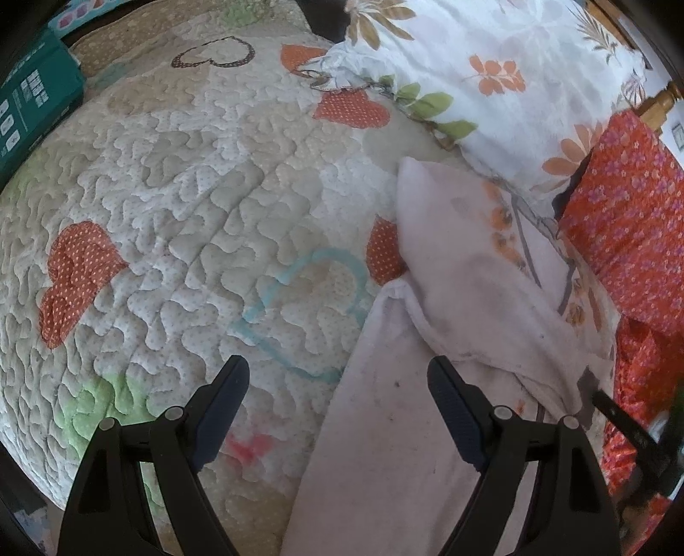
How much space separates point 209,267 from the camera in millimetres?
154

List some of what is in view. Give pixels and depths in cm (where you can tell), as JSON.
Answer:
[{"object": "heart-patterned quilt", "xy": [180, 205], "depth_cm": 15.2}, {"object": "floral pillow", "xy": [492, 77]}, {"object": "teal box", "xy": [30, 107]}]

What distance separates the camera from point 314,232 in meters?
0.189

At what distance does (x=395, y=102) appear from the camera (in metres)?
0.268

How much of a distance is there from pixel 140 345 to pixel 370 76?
0.355 meters

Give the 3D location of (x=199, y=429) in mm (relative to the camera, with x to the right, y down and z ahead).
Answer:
(-41, 43, 63)

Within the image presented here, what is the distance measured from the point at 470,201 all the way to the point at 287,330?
23.4 centimetres

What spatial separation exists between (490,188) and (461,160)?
1.97 inches

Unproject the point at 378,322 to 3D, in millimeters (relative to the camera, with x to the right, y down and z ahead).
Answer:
(28, 25, 182)

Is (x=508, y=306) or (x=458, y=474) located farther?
(x=508, y=306)

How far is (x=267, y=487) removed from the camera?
0.119 m

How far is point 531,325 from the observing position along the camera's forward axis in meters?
0.220

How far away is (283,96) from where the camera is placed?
0.217m

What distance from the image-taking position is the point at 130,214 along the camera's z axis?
137mm

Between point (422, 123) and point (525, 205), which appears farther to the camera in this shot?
point (525, 205)

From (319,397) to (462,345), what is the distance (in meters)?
0.127

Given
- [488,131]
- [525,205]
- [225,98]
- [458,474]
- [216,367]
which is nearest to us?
[216,367]

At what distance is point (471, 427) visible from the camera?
0.066 m
